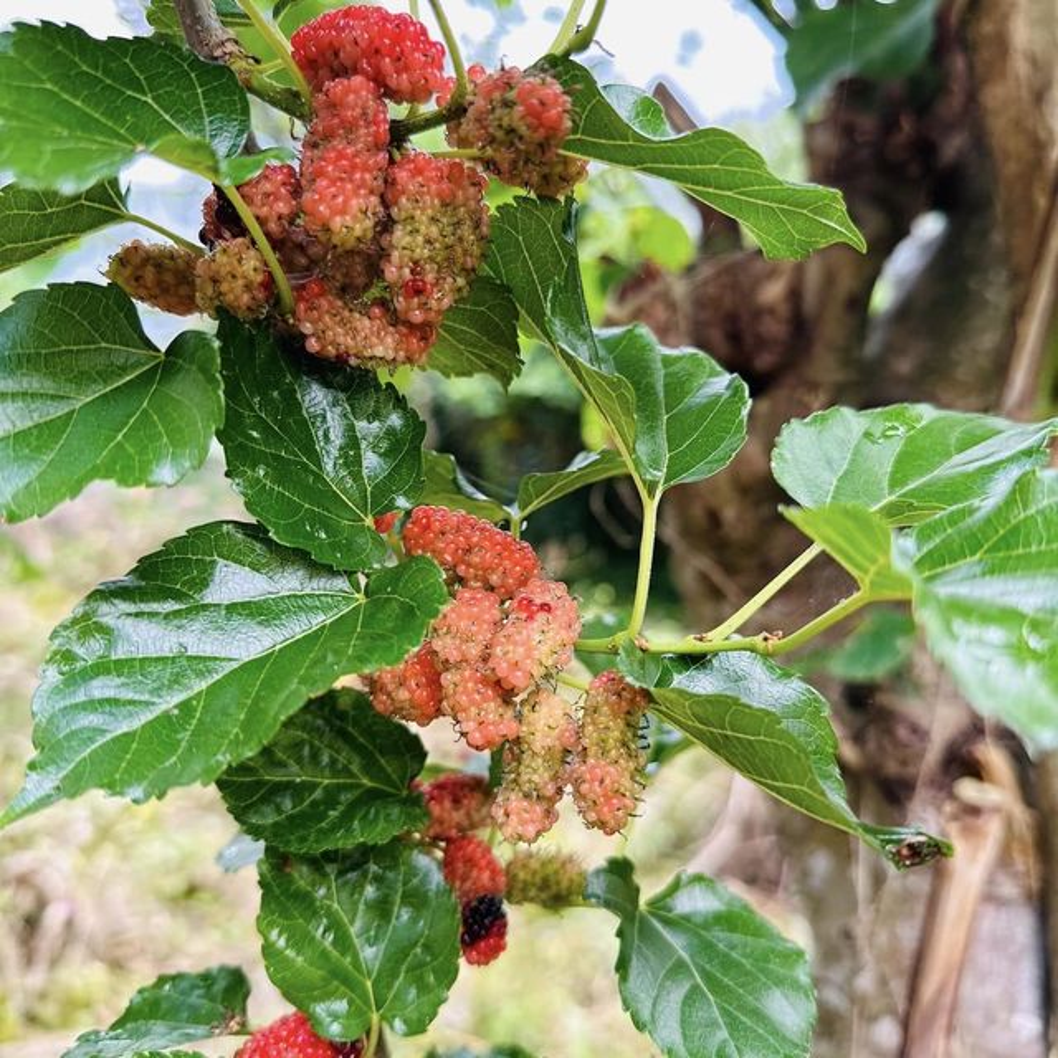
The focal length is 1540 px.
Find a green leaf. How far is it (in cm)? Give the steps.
Location: (761, 731)
Opposite edges: (632, 648), (943, 853)
Span in pixels = √((943 - 632)² + (853 - 648)²) = 372 px
Physical span ≈ 5.3 cm
Distance = focal length · physical span / span in pixels = 1540 · 5.3 / 372 = 21.9 cm
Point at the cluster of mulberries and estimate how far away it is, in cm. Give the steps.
Location: (481, 632)
Opposite edges: (471, 746), (491, 524)
Span in pixels = √((491 - 471)² + (746 - 524)²) = 223 px
Physical span ≈ 3.2 cm
Distance = focal length · physical span / span in pixels = 1540 · 3.2 / 223 = 22.1 cm
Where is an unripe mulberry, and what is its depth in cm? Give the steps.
Location: (432, 233)
Opposite edges: (425, 321), (438, 159)
Span in pixels = √((438 - 425)² + (321 - 159)²) = 163 px
Physical span ≈ 2.3 cm
Distance = focal length · physical span / span in pixels = 1540 · 2.3 / 163 = 21.7 cm
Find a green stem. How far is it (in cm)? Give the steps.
Location: (643, 566)
Opposite edges: (632, 638), (655, 495)
Span in pixels = √((655 - 632)² + (638 - 495)²) = 145 px
Physical span ≈ 2.3 cm
Distance = focal length · physical span / span in pixels = 1540 · 2.3 / 145 = 24.4 cm
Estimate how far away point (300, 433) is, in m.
0.226
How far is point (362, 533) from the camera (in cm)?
22.9
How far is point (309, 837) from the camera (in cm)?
23.5
